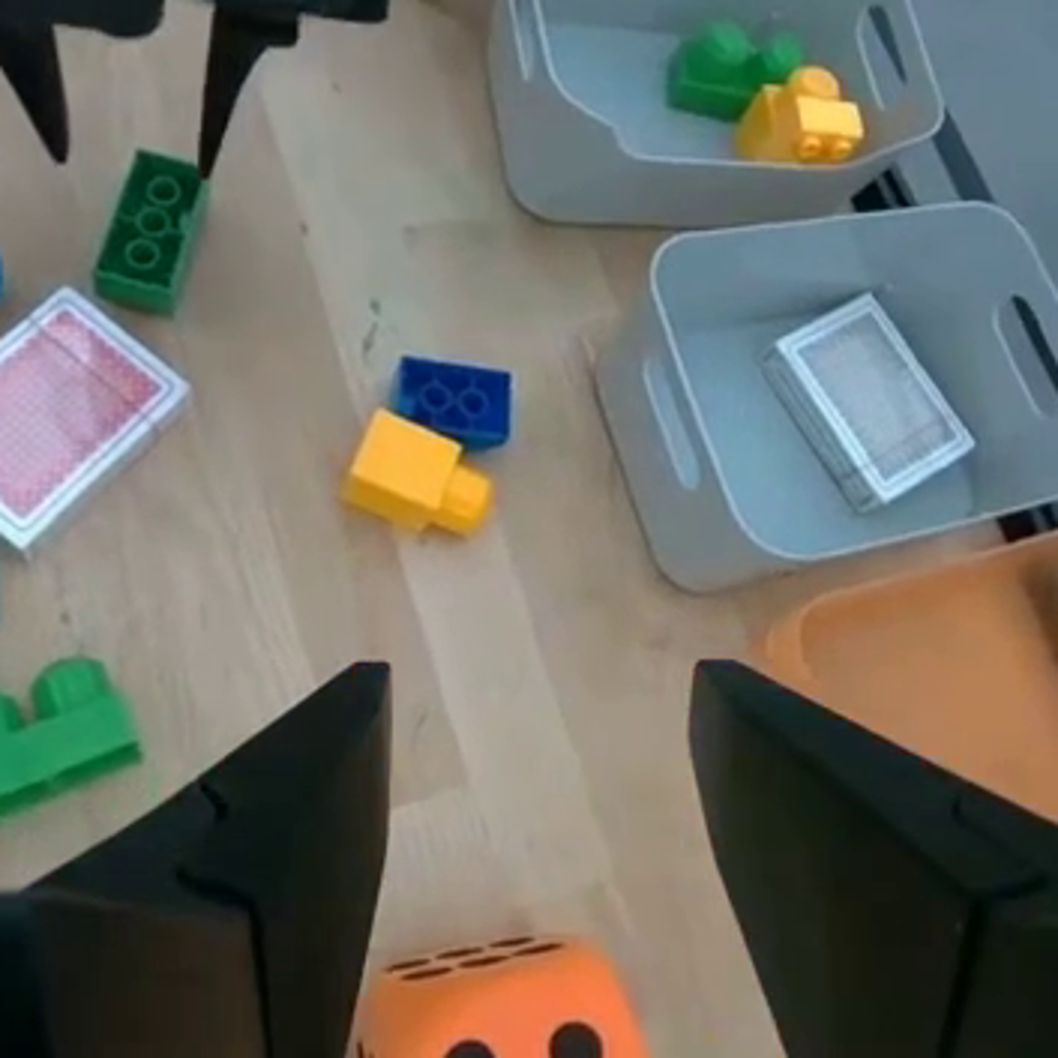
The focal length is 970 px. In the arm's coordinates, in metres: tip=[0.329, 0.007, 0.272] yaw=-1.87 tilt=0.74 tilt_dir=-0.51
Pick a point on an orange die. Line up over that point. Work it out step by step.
Orange die: at (502, 1005)
Where the gripper would land: (338, 841)
Offset right in the image: about 0.043 m
Offset up in the image: about -0.049 m
Image right, in the arm's axes = (cos(yaw), sin(yaw)) = (cos(-1.87), sin(-1.87)) = (-0.295, -0.956)
Image up, in the arm's axes = (-sin(yaw), cos(yaw)) = (0.956, -0.295)
Move = offset right * image right + offset up * image up = 0.043 * (-0.295, -0.956) + (-0.049) * (0.956, -0.295) = (-0.060, -0.027) m
Target = tip + move = (0.329, 0.007) + (-0.060, -0.027) = (0.269, -0.020) m
Length of the move = sqrt((-0.060)^2 + (-0.027)^2) = 0.066 m
Already lined up (within 0.02 m)? 0.066 >= 0.02, so no
